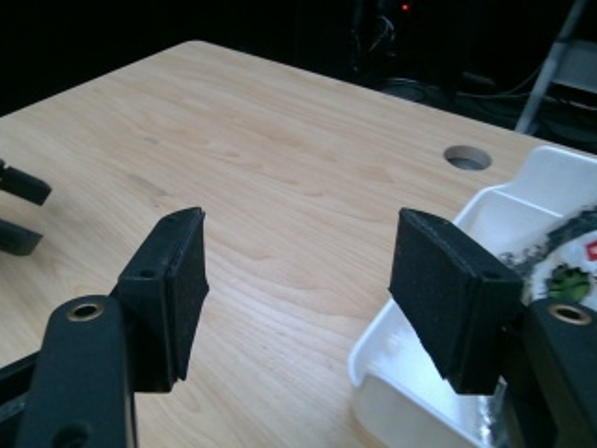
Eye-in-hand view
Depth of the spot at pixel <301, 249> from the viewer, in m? 0.358 metres
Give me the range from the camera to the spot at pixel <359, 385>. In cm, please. 21.0 centimetres
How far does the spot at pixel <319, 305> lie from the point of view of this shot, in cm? 31.5 centimetres
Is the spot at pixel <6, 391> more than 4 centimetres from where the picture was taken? yes
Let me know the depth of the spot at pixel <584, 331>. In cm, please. 6.6 centimetres
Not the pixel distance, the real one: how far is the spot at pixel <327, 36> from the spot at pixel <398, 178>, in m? 1.340 metres
